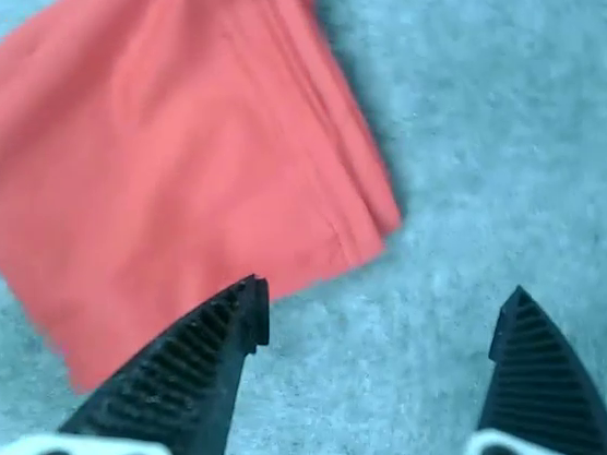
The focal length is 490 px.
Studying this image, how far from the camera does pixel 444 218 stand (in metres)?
0.216

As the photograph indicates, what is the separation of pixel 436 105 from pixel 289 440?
6.73 inches

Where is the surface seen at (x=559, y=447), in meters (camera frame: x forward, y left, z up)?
(0.078, -0.040, -0.034)

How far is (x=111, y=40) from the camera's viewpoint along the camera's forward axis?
0.210 meters

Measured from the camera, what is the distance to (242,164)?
8.56 inches

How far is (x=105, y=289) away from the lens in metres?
0.235

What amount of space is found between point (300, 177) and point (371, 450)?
0.136 meters

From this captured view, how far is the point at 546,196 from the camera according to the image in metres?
0.211

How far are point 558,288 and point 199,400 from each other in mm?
181

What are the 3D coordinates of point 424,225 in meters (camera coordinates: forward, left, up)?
(0.218, -0.053, 0.001)

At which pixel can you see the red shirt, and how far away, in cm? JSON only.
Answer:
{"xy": [175, 155], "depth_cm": 21.8}

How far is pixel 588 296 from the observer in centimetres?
21.7

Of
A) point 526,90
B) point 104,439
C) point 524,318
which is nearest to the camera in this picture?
point 104,439

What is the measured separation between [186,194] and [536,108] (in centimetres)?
15.3

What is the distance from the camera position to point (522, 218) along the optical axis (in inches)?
8.40

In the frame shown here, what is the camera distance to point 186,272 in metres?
0.231

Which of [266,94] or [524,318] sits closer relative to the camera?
[524,318]

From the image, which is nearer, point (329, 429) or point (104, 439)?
point (104, 439)
